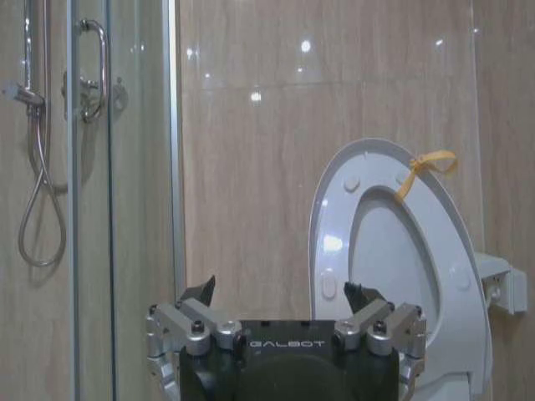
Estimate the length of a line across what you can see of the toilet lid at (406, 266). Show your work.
True size ≈ 37.6 cm
Endpoints: (310, 274), (474, 262)
Size in pixels = √((474 - 310)² + (274 - 262)²) = 164 px
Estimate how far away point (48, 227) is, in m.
0.999
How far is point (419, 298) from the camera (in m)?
0.655
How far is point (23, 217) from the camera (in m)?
0.984
